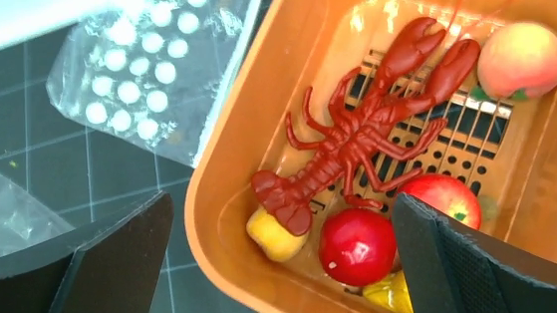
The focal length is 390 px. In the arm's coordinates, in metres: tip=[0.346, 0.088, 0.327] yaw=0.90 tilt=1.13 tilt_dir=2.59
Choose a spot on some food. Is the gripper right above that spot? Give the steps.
Food: pixel (358, 243)
Where the gripper would land: (344, 229)
Gap right in the picture ≈ 0.013 m
Gap up in the picture ≈ -0.013 m
Picture right, in the arm's axes = (cos(yaw), sin(yaw)) = (cos(0.90), sin(0.90)) = (0.622, 0.783)
Picture up, in the arm's axes = (-sin(yaw), cos(yaw)) = (-0.783, 0.622)
Move = gap right · picture right + gap up · picture up = 0.013 · (0.622, 0.783) + (-0.013) · (-0.783, 0.622) = (0.018, 0.002) m
Goal = tip + move = (0.346, 0.088) + (0.018, 0.002) = (0.364, 0.090) m
Distance to move = √(0.018² + 0.002²) = 0.018 m
Lined up (within 0.02 m)? 0.018 < 0.02, so yes
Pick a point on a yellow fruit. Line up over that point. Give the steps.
Yellow fruit: pixel (280, 245)
Where the gripper would land: (344, 229)
Gap right in the picture ≈ -0.064 m
Gap up in the picture ≈ -0.015 m
Picture right, in the arm's axes = (cos(yaw), sin(yaw)) = (cos(0.90), sin(0.90)) = (0.622, 0.783)
Picture up, in the arm's axes = (-sin(yaw), cos(yaw)) = (-0.783, 0.622)
Move = gap right · picture right + gap up · picture up = -0.064 · (0.622, 0.783) + (-0.015) · (-0.783, 0.622) = (-0.028, -0.059) m
Goal = tip + move = (0.346, 0.088) + (-0.028, -0.059) = (0.318, 0.029) m
Distance to move = √((-0.028)² + (-0.059)²) = 0.065 m
Already lined up (within 0.02 m)? 0.065 ≥ 0.02, so no
